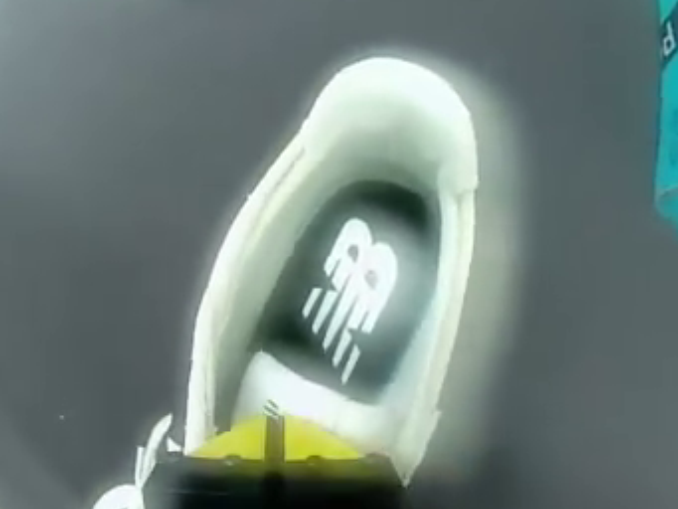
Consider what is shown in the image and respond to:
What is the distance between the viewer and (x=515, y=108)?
0.746 ft

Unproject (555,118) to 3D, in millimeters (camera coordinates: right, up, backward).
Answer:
(137, 83, -227)

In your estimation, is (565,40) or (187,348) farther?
(565,40)

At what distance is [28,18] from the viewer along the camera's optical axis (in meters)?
0.241

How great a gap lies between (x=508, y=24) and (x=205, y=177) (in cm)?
22.2

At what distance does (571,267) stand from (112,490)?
29.1 centimetres

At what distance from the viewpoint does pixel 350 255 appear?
15.5 centimetres

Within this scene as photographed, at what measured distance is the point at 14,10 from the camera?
243 mm

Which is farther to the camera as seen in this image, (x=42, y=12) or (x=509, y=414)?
(x=42, y=12)

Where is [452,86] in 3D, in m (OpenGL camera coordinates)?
(0.069, 0.098, -0.228)

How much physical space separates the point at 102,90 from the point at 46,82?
5.7 cm

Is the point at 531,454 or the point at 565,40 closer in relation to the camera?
the point at 531,454

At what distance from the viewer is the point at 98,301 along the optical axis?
0.206 metres

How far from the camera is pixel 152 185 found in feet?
0.711

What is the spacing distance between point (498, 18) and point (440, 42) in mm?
54

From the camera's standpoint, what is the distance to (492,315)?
208 mm

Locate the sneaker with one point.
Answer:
(344, 237)

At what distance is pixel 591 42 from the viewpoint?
239 mm
